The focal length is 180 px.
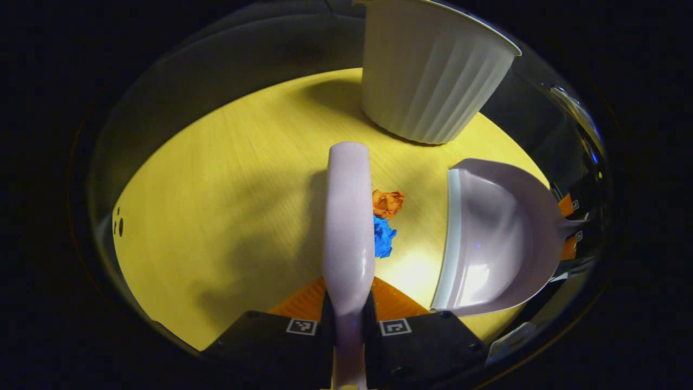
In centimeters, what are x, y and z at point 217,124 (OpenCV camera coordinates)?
(-24.0, -15.8, 23.1)

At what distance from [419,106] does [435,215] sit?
14.9 centimetres

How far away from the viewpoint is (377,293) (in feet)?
0.356

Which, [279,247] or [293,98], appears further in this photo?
[293,98]

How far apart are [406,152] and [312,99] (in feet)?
0.662

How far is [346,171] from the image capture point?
0.138m

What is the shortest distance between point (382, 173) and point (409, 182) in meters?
0.037

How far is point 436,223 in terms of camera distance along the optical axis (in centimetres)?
18.5

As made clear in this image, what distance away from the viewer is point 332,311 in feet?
0.317

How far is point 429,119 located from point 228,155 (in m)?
0.279

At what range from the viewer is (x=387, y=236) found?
0.509 feet

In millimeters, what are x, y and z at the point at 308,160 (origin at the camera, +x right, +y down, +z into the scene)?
(-46, -54, 209)

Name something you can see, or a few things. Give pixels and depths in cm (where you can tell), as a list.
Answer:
- garbage bin (428, 71)
- broom (348, 228): 11.9 cm
- yellow wood-grain desktop (216, 206): 17.4 cm
- orange paper wad (387, 203): 16.3 cm
- blue paper wad (384, 236)

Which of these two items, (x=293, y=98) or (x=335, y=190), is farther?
(x=293, y=98)

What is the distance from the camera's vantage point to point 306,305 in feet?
0.302

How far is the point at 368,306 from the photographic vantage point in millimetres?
95

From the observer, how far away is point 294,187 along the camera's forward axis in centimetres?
19.2

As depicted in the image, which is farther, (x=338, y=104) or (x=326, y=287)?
(x=338, y=104)
